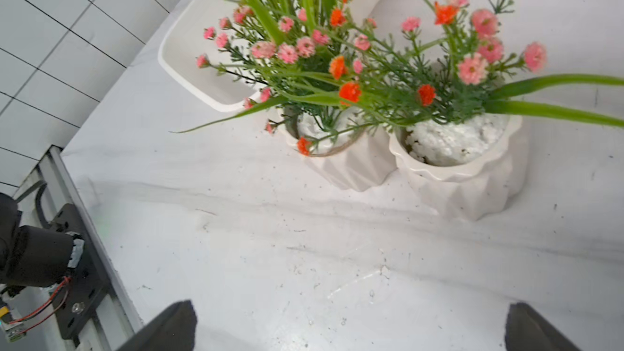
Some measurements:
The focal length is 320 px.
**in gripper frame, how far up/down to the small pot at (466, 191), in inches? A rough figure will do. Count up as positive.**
-1

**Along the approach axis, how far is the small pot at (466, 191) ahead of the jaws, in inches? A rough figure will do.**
4

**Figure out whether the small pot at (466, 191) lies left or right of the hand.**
right

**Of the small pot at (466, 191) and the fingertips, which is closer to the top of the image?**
the small pot at (466, 191)

